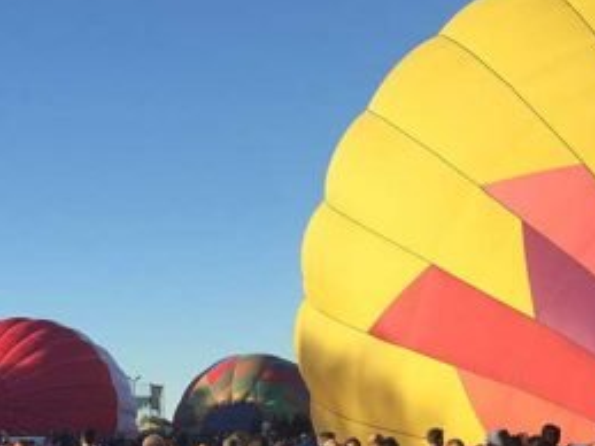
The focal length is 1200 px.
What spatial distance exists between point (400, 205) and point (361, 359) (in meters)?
1.53

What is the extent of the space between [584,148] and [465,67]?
5.17 ft

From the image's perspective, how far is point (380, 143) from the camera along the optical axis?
10.9 metres

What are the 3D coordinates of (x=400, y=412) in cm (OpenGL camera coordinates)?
(91, -167, -1052)

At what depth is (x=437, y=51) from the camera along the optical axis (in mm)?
10856

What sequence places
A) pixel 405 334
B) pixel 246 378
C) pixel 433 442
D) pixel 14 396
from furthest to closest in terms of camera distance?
pixel 246 378
pixel 14 396
pixel 405 334
pixel 433 442

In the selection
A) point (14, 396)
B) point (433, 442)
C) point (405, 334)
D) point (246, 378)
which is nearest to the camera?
point (433, 442)

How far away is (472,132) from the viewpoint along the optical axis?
9.99 m

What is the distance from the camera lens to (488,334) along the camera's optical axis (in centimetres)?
953

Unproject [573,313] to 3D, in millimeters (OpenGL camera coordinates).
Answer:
(2097, -690, -9056)

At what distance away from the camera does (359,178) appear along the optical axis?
11005 mm

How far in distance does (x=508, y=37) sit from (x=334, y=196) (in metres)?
2.32

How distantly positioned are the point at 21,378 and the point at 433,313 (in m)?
16.9

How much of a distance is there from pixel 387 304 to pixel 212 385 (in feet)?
83.0

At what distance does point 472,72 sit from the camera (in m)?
10.3

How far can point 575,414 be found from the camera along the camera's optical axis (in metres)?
9.02

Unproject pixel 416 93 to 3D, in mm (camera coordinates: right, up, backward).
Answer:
(1072, 1162, -10704)

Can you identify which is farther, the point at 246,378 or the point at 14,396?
the point at 246,378

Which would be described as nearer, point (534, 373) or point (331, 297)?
point (534, 373)

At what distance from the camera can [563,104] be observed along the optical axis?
9.49 metres

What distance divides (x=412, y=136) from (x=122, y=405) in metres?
19.1

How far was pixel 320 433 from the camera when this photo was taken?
486 inches
